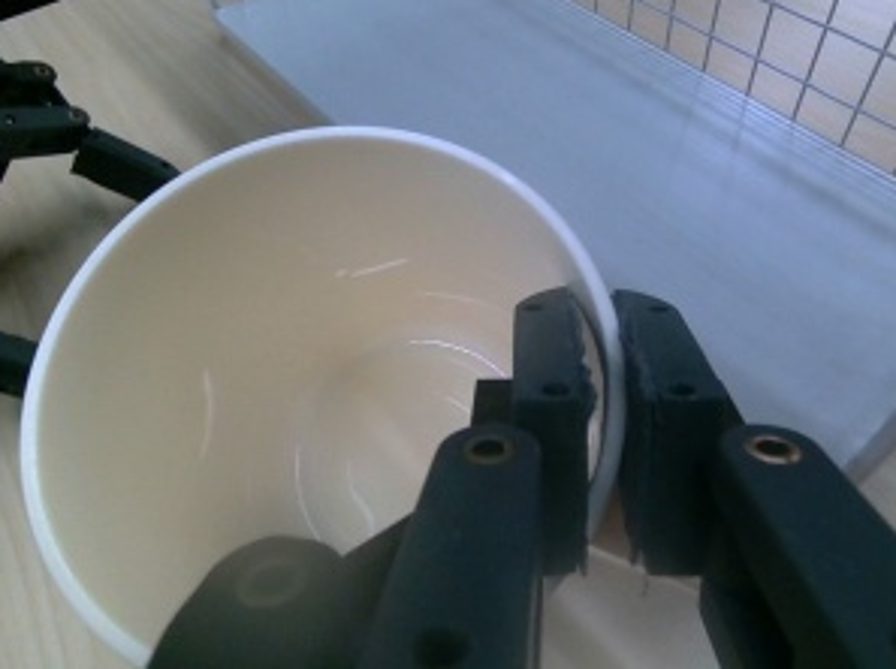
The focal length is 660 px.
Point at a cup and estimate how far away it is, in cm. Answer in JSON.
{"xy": [279, 329], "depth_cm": 17.2}
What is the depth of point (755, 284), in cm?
23.8
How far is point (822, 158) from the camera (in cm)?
27.7
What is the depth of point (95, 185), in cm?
30.7
